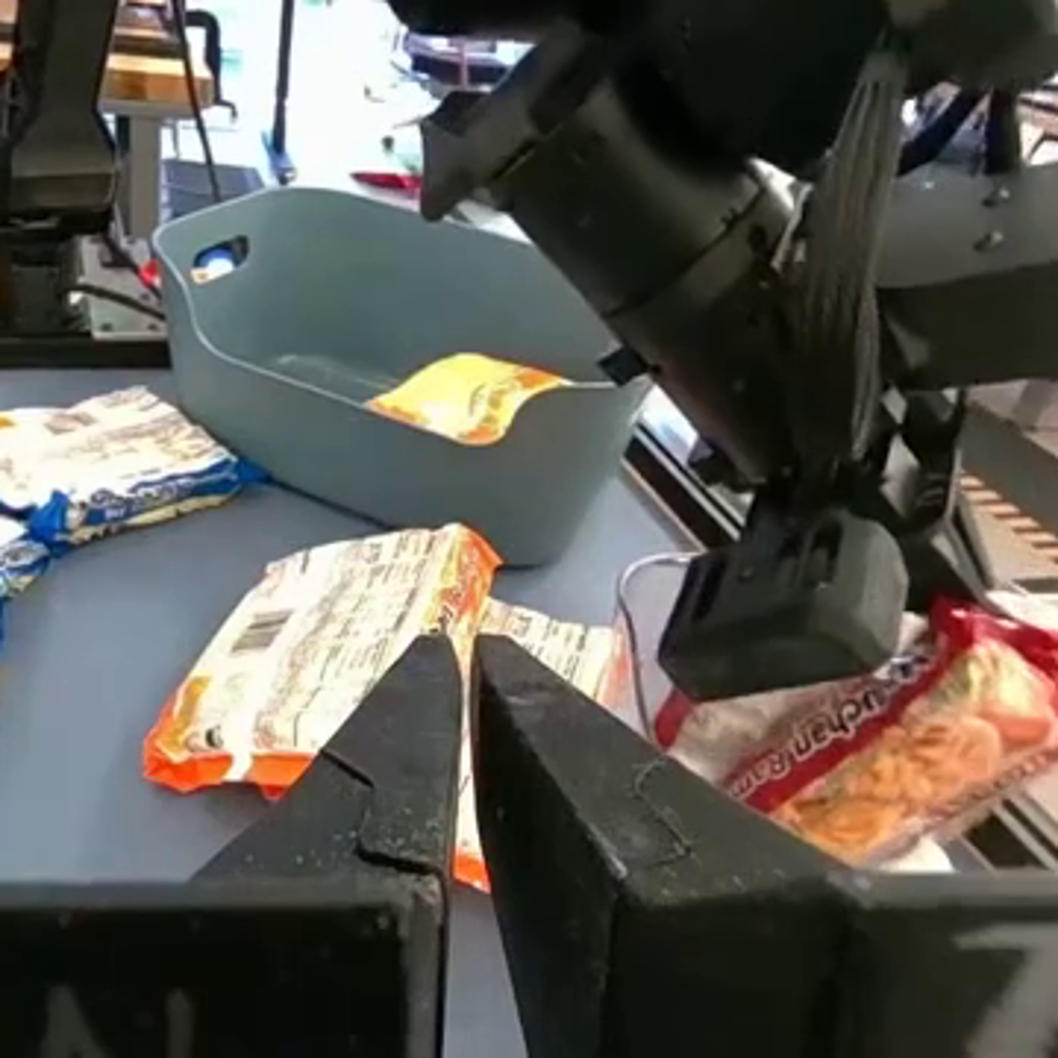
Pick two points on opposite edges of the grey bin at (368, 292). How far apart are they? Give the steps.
Real size ≈ 24.6 cm
Edges: (166, 289), (628, 439)
Apparent size = √((628 − 166)² + (439 − 289)²) = 486 px
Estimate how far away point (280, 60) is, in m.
3.55
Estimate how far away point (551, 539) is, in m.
0.49
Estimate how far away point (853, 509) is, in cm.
23.8
